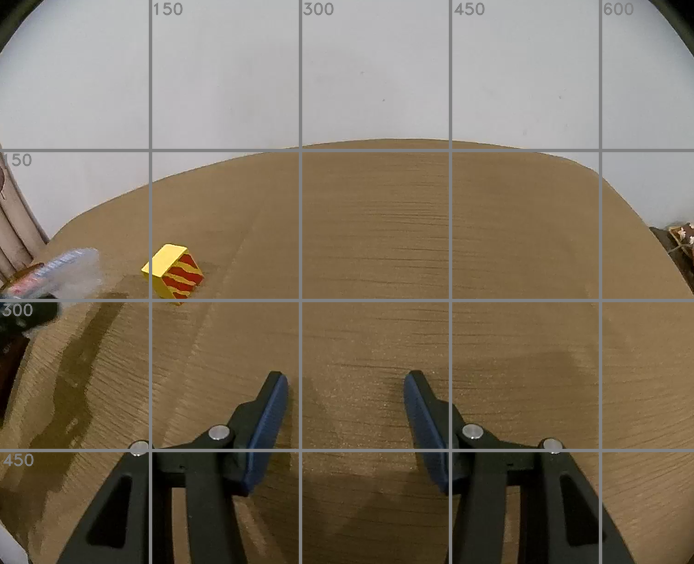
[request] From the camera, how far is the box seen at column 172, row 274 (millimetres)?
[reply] 187 mm.
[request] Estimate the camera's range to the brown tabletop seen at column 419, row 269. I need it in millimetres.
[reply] 188 mm.
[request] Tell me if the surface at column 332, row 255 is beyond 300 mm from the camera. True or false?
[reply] False.
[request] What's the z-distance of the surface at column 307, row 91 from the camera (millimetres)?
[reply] 372 mm.
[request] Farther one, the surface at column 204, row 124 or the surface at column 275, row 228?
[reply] The surface at column 204, row 124.
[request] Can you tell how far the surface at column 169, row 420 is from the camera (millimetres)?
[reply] 130 mm.
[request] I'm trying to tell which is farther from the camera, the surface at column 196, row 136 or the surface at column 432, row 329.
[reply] The surface at column 196, row 136.
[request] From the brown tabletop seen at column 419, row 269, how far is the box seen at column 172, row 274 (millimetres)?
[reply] 183 mm.
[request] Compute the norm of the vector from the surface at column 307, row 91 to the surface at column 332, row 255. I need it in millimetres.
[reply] 332 mm.
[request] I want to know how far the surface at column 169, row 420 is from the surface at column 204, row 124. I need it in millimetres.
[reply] 484 mm.
